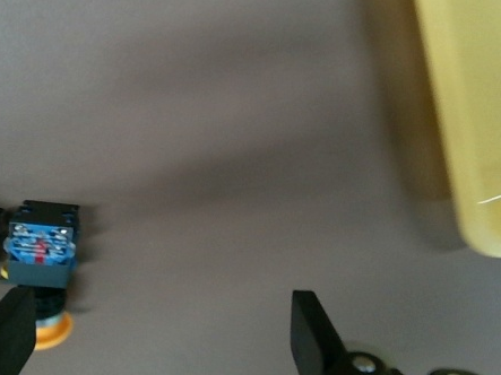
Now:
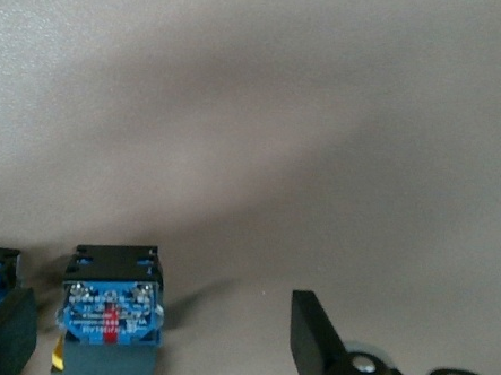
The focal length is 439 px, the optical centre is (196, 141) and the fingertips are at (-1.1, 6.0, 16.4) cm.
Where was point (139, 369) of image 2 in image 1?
[57, 282]
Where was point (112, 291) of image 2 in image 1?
[42, 231]
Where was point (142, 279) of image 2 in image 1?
[63, 225]
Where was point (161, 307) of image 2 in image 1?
[73, 244]
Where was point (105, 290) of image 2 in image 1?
[37, 230]
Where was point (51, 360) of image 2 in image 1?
[0, 272]
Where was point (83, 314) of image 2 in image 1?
[22, 244]
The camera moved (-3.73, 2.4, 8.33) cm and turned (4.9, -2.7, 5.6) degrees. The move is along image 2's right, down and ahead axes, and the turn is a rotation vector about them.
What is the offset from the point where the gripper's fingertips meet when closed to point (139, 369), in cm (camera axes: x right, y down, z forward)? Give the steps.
Same point in image 1: (57, 282)
Lens distortion: small
Corrected for the turn = (57, 282) rotated by (-4.9, 2.7, -5.6) degrees = (92, 335)
Disparity in x = 92 - 139 = -47 px
Pixels from centre = 92 - 196 = -104 px
Depth = (focal length * move right - pixels from centre * move ahead) / disparity = (439 * (-3.73) - (-104) * 8.33) / (-47) = (-1637.47 - (-866.32)) / (-47) = -771.15 / (-47) = 16.4 cm
Right of the camera = (x - centre x) * depth / focal length = (139 - 196) * 16.4 / 439 = -2.1 cm
Down from the camera = (y - centre y) * depth / focal length = (369 - 141) * 16.4 / 439 = 8.5 cm
Offset = (right, down, depth) - fingertips = (-2.1, 8.5, 16.4) - (-1.1, 6.0, 16.4) = (-1.0, 2.5, 0.0) cm
Between the fingers? no
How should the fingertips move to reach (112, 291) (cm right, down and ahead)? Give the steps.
Same point in image 1: (42, 231)
Lens distortion: small
Corrected for the turn = (42, 231) rotated by (-4.9, 2.7, -5.6) degrees = (73, 283)
Disparity in x = 73 - 112 = -39 px
Pixels from centre = 73 - 196 = -123 px
Depth = (focal length * move right - pixels from centre * move ahead) / disparity = (439 * (-3.73) - (-123) * 8.33) / (-39) = (-1637.47 - (-1024.59)) / (-39) = -612.88 / (-39) = 15.7 cm
Right of the camera = (x - centre x) * depth / focal length = (112 - 196) * 15.7 / 439 = -3.0 cm
Down from the camera = (y - centre y) * depth / focal length = (291 - 141) * 15.7 / 439 = 5.4 cm
Offset = (right, down, depth) - fingertips = (-3.0, 5.4, 15.7) - (-1.1, 6.0, 16.4) = (-1.9, -0.6, -0.7) cm
Between the fingers? yes
